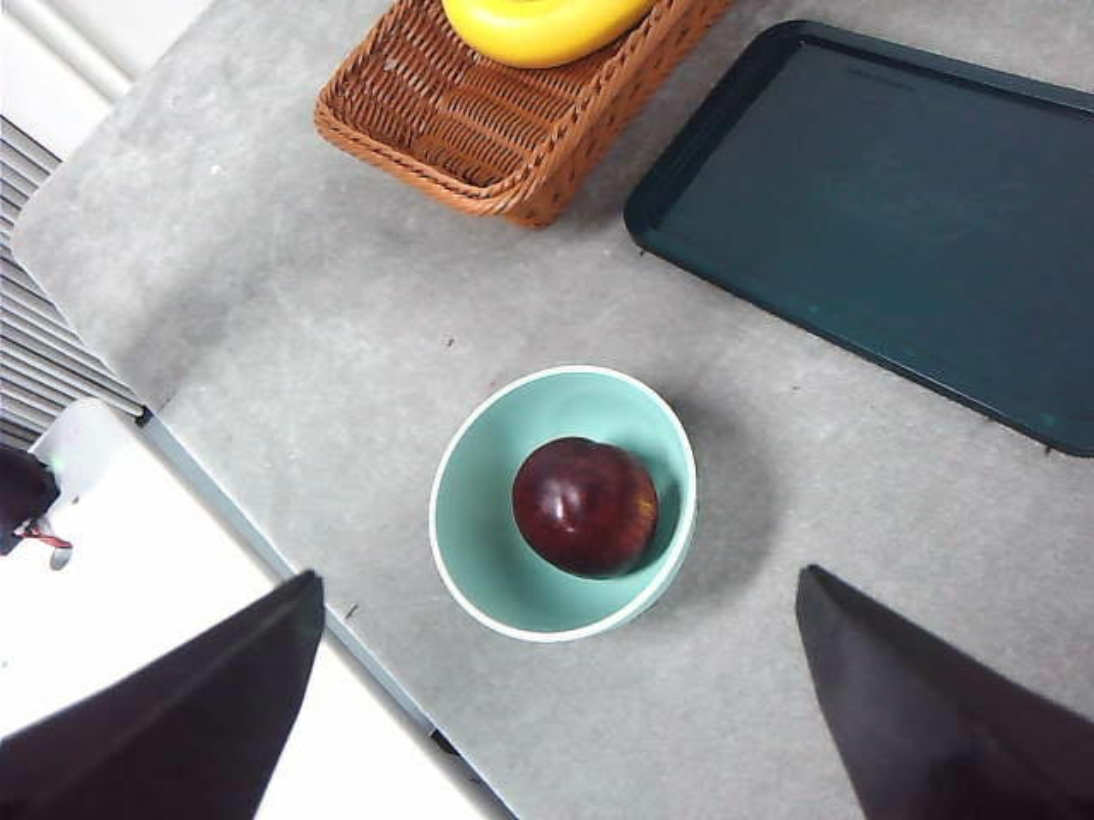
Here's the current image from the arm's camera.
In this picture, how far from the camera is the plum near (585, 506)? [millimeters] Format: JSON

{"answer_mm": 313}

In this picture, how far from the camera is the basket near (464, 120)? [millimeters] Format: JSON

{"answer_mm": 508}

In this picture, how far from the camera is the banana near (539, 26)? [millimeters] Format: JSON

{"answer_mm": 457}

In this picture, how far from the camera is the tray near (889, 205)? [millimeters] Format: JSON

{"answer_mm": 378}

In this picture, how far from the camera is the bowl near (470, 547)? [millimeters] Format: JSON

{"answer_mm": 351}

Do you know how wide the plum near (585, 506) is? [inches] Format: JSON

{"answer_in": 2.5}

